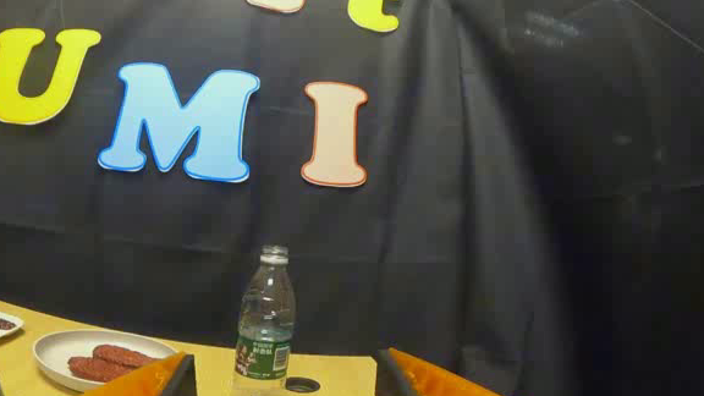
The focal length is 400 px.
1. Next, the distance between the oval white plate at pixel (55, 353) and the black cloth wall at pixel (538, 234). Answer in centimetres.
Looks like 87.5 centimetres.
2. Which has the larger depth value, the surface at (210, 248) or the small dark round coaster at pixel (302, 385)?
The farther one is the surface at (210, 248).
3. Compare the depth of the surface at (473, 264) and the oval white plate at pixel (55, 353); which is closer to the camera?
The oval white plate at pixel (55, 353) is in front.
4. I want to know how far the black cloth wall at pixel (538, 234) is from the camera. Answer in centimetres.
The camera is 76.5 centimetres from the black cloth wall at pixel (538, 234).
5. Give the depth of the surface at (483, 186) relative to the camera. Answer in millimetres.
It's roughly 884 millimetres from the lens.
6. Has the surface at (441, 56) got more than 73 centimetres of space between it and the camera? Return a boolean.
true
